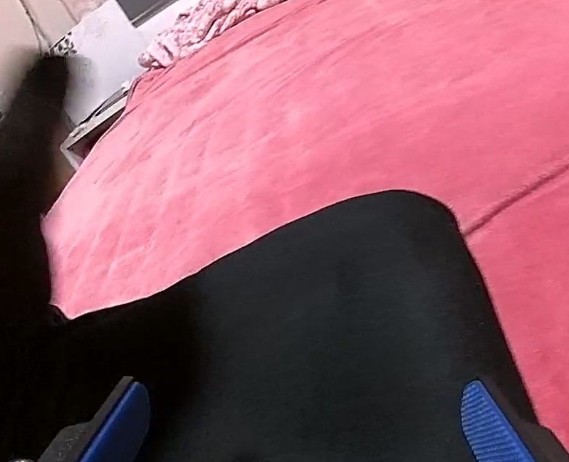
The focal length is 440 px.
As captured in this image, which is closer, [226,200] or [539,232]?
[539,232]

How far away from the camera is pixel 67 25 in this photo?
5.678 ft

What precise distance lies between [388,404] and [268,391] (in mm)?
46

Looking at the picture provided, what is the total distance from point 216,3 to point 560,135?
144.4cm

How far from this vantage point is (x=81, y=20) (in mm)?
1680

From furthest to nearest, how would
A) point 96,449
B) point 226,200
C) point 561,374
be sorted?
point 226,200 → point 561,374 → point 96,449

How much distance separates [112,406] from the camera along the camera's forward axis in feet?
0.30

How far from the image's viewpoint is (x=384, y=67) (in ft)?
1.33

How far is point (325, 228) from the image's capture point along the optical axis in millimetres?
201

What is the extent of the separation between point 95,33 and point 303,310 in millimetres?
1963

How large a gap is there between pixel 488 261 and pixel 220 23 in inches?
56.89

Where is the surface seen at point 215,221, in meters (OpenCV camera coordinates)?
(-0.053, -0.008, 0.333)

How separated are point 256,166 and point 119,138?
587 millimetres

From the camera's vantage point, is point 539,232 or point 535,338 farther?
point 539,232

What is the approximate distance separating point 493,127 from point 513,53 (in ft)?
0.39

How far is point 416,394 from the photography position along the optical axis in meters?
0.12

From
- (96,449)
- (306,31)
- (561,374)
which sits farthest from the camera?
(306,31)

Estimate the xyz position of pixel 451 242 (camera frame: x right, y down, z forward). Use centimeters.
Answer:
(6.7, 0.4, 16.8)

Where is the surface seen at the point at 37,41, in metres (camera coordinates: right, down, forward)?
(-1.222, -0.958, 1.767)

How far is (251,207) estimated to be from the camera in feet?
1.05

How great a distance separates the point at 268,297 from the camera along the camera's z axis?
187 mm

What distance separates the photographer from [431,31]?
42.7cm

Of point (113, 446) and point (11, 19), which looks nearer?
point (113, 446)
